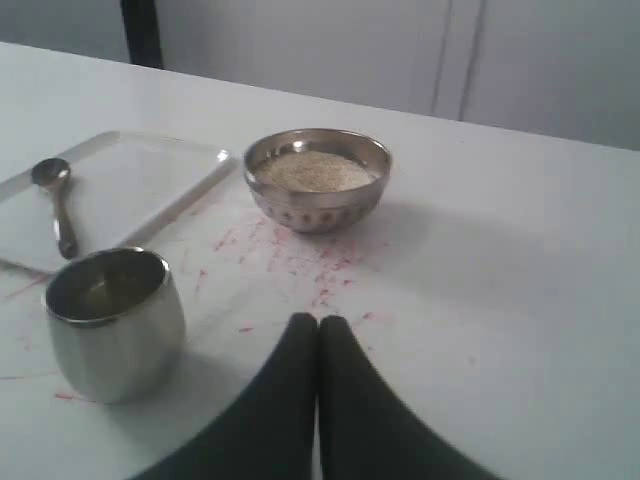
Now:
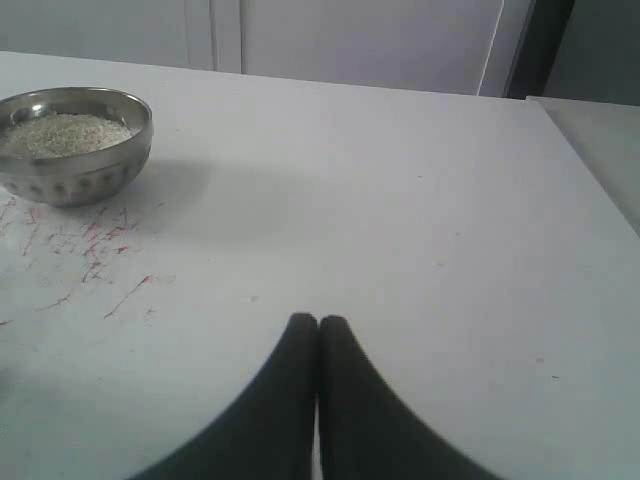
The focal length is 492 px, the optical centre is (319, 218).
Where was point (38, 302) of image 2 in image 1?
[276, 316]
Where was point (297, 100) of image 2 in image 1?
[529, 154]
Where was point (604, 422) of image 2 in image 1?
out of view
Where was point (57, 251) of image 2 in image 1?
[294, 272]
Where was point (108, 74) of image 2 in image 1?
[346, 115]
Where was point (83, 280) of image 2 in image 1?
[313, 304]
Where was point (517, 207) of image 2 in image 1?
out of view
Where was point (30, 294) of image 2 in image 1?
[270, 307]
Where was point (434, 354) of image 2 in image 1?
out of view
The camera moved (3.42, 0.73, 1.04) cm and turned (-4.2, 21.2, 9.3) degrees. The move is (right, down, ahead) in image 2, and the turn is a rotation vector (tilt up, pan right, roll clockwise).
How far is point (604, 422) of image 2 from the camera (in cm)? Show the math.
Match in image 1: out of view, so can't triangulate
Estimated depth ≈ 28.5 cm
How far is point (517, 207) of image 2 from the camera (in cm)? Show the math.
Match in image 1: out of view, so can't triangulate
Estimated depth ≈ 47.7 cm
